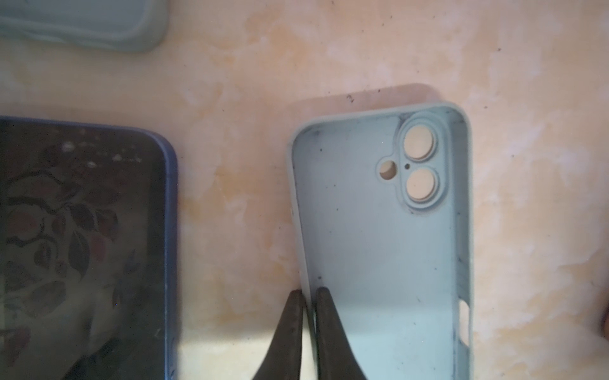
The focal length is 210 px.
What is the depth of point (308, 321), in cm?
9.5
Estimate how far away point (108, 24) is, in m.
0.075
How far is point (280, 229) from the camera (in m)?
0.093
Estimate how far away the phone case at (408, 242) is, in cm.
9.9
